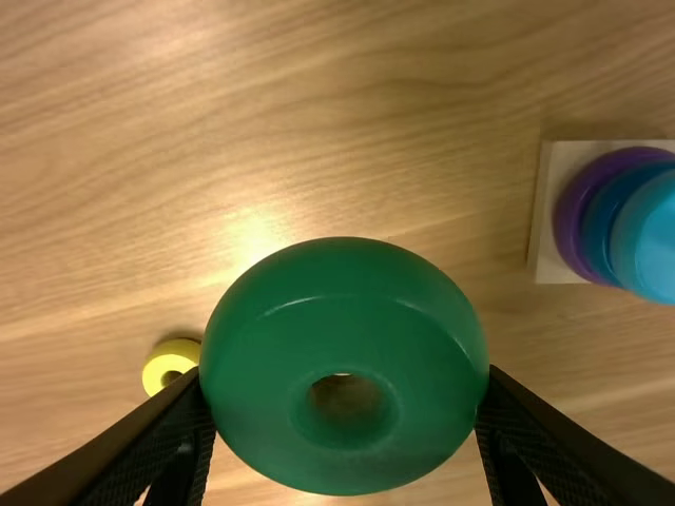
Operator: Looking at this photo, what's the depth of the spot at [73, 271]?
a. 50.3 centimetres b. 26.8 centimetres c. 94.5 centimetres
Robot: b
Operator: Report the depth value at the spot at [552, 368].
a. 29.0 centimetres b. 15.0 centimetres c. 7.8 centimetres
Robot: a
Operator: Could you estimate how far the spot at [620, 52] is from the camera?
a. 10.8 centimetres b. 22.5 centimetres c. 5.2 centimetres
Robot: b
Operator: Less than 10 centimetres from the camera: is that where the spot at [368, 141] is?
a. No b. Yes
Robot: a
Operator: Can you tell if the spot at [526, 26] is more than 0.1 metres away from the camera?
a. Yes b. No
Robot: a
